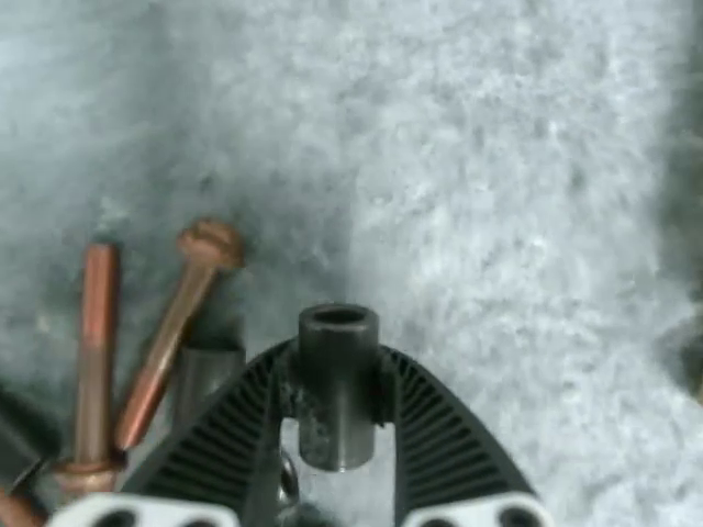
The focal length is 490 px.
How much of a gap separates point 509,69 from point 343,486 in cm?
12.6

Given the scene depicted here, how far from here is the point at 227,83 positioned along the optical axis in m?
0.14

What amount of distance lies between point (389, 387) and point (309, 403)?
0.02 metres

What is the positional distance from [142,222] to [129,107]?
0.110 feet

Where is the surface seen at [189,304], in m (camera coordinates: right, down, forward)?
(-0.048, 0.011, 0.136)

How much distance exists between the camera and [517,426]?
0.14 metres

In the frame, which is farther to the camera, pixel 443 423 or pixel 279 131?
pixel 279 131

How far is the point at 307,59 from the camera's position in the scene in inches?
5.45

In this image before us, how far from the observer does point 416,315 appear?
13.8 centimetres

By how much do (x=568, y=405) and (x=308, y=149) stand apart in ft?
0.33

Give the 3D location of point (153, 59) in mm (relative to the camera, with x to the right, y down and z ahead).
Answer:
(-61, -59, 143)

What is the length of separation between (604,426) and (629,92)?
9.0 centimetres

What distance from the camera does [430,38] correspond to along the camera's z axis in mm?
136

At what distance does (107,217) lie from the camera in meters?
0.14

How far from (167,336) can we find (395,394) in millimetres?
68

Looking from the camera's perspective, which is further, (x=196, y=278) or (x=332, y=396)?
(x=196, y=278)

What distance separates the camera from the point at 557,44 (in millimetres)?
133

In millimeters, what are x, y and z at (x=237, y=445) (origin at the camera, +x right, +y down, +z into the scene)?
(-23, 33, 90)

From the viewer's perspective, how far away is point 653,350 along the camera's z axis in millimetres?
133

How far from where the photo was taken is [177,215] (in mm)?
143

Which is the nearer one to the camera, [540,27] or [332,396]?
[332,396]
